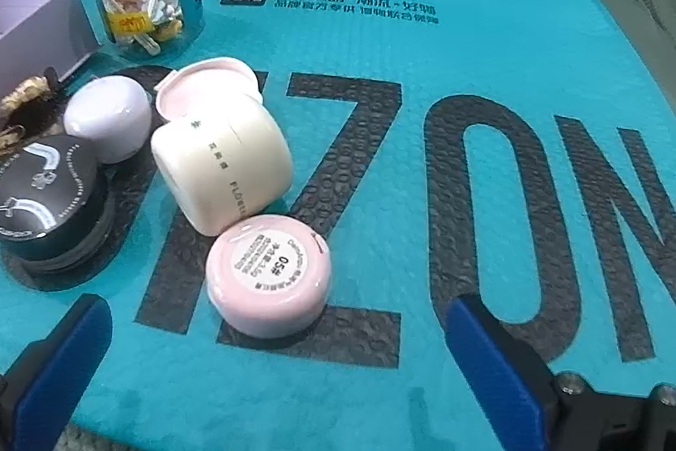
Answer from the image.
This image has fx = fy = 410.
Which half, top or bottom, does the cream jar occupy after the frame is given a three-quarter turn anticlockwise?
top
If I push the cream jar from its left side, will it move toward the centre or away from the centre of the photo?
toward the centre
